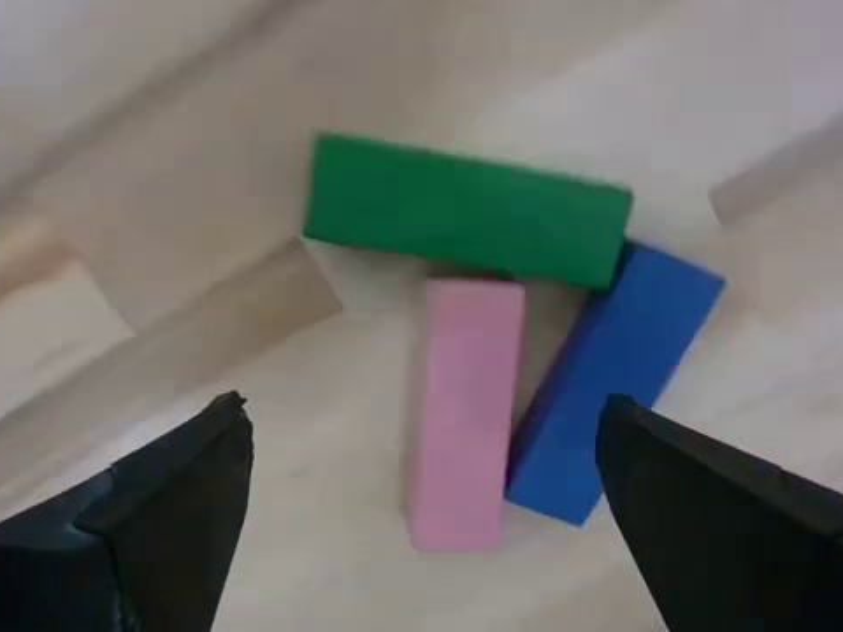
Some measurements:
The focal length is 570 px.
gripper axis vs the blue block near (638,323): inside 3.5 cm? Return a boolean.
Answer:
false
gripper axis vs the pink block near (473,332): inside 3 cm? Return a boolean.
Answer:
true
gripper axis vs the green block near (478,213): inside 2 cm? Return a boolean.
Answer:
false
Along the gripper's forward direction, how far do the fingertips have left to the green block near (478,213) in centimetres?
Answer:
3.5 cm
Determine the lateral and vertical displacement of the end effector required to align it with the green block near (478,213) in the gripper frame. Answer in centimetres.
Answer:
right by 1.3 cm, then up by 3.4 cm
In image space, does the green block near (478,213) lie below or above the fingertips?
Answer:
above
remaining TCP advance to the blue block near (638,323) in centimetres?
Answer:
3.3 cm
